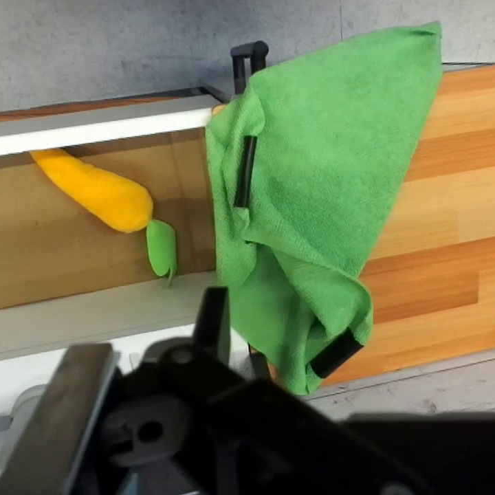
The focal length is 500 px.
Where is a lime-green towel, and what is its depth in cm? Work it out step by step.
Position in the image: (324, 179)
Edges: (255, 349), (340, 42)
Apparent size = √((340 − 255)² + (349 − 42)²) = 319 px
Real size ≈ 24.2 cm
Depth = focal length × real size / apparent size = 500 × 24.2 / 319 = 37.9 cm
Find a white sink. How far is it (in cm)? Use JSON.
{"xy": [14, 142], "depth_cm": 34.9}
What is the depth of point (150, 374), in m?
0.11
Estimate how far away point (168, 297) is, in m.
0.46
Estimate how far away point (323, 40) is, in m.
0.88
